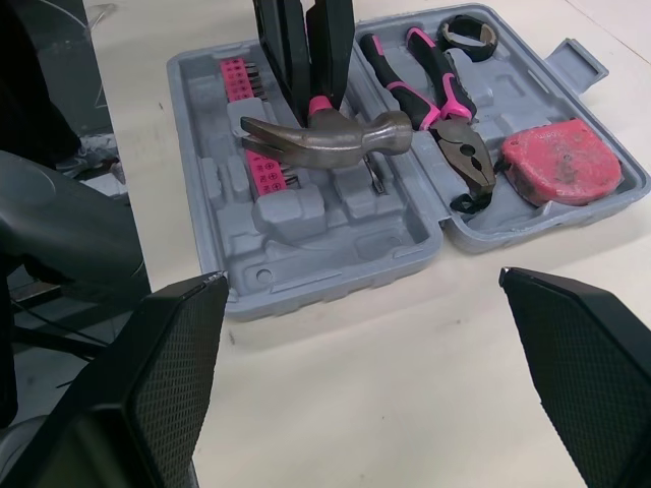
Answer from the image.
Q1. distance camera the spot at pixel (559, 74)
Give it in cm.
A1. 26.6

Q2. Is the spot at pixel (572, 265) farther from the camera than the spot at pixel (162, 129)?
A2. nope

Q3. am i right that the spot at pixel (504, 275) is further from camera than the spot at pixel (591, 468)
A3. yep

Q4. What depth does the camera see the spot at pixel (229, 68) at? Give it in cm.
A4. 27.4

